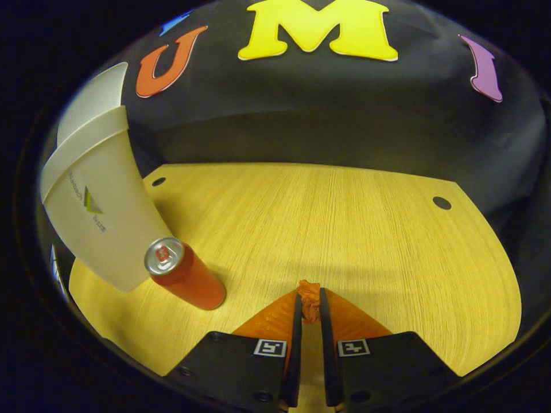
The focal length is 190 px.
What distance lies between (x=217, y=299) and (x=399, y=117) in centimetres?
55.5

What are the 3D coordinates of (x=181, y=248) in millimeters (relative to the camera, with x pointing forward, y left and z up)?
(167, 100, -46)

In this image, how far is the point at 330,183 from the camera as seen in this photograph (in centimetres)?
43.1

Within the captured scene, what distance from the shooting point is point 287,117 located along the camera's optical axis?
417mm

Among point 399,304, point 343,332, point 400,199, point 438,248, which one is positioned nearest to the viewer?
point 343,332

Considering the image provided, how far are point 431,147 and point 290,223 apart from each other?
457 mm

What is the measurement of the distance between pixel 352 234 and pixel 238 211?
0.757 feet

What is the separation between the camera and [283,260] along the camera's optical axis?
26.9cm

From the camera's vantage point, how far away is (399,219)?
30.2cm

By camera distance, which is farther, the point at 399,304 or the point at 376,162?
the point at 376,162

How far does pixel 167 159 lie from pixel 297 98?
0.525 meters

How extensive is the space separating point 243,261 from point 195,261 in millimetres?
112

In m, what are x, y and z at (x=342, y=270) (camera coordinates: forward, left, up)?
(0.239, -0.095, -0.107)

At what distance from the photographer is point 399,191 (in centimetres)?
37.6

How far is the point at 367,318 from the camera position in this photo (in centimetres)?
8.2

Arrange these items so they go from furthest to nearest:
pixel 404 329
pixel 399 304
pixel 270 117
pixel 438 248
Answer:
pixel 270 117 → pixel 438 248 → pixel 399 304 → pixel 404 329

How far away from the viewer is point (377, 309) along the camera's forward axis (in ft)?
0.577

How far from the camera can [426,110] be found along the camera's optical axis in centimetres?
27.3

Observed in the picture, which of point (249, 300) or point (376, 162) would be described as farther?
point (376, 162)

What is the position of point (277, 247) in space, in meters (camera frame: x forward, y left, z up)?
(0.291, -0.002, -0.076)

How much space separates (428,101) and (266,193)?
0.491m

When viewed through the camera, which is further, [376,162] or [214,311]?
[376,162]

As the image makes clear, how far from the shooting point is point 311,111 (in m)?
0.388
